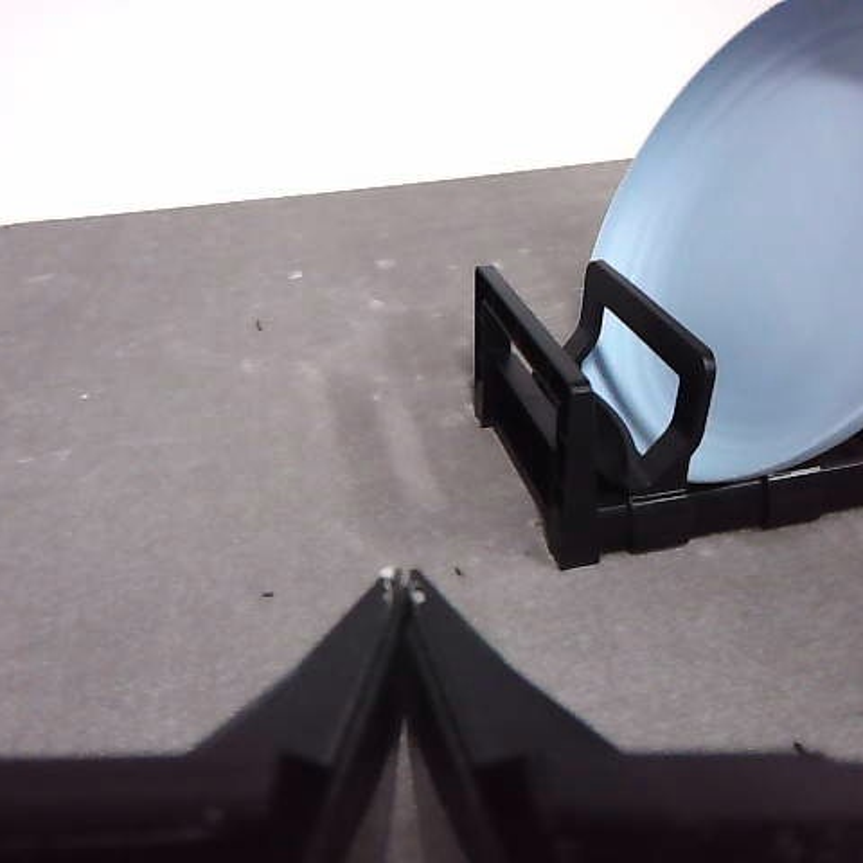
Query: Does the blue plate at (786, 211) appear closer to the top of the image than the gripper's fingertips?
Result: Yes.
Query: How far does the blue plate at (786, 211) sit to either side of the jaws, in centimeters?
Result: Right: 15.5 cm.
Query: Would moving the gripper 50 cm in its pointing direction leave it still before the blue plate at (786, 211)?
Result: No.
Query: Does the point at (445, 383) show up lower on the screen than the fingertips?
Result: No.
